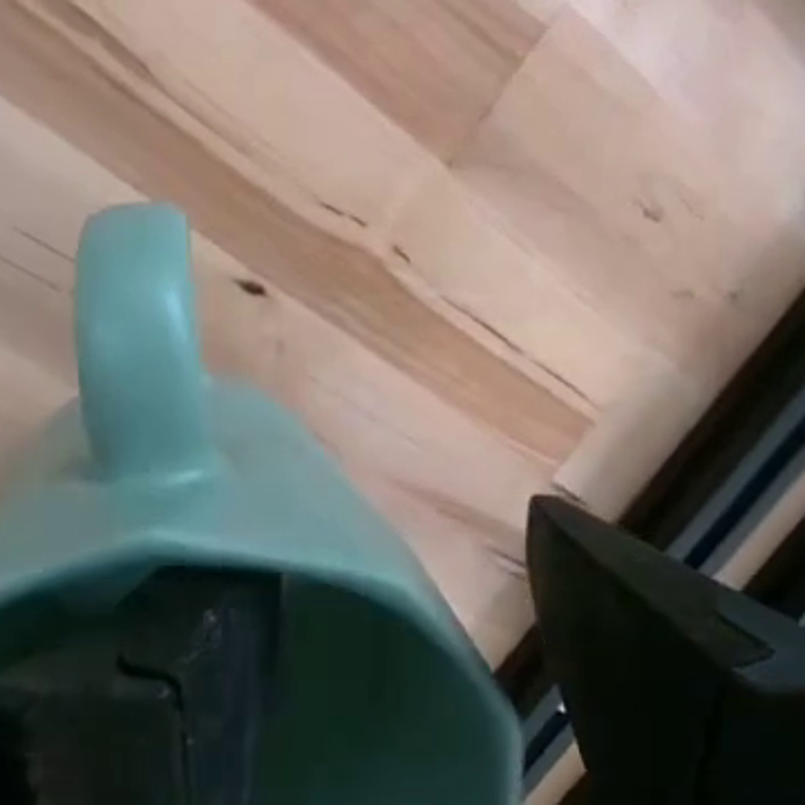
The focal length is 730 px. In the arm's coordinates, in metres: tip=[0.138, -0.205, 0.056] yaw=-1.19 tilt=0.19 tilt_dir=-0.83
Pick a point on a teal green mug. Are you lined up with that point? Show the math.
Teal green mug: pixel (173, 477)
Going straight down, the gripper lands at: (333, 404)
Error right in the image ≈ -0.033 m
Error up in the image ≈ 0.014 m, after correcting for the viewing angle (in raw pixels, the point is below the landing spot)
Image right, in the arm's axes = (cos(yaw), sin(yaw)) = (cos(-1.19), sin(-1.19)) = (0.372, -0.928)
Image up, in the arm's axes = (-sin(yaw), cos(yaw)) = (0.928, 0.372)
Move = error right × image right + error up × image up = -0.033 × (0.372, -0.928) + 0.014 × (0.928, 0.372) = (0.001, 0.036) m
New position = tip + move = (0.138, -0.205) + (0.001, 0.036) = (0.139, -0.169) m
Length of the move = √(0.001² + 0.036²) = 0.036 m
Lined up (within 0.02 m)? 0.036 ≥ 0.02, so no
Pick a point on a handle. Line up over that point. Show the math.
Handle: pixel (137, 334)
Going straight down, the gripper lands at: (333, 404)
Error right in the image ≈ -0.035 m
Error up in the image ≈ 0.033 m
Image right, in the arm's axes = (cos(yaw), sin(yaw)) = (cos(-1.19), sin(-1.19)) = (0.372, -0.928)
Image up, in the arm's axes = (-sin(yaw), cos(yaw)) = (0.928, 0.372)
Move = error right × image right + error up × image up = -0.035 × (0.372, -0.928) + 0.033 × (0.928, 0.372) = (0.018, 0.045) m
New position = tip + move = (0.138, -0.205) + (0.018, 0.045) = (0.156, -0.160) m
Length of the move = √(0.018² + 0.045²) = 0.048 m
Lined up already (within 0.02 m)? 0.048 ≥ 0.02, so no
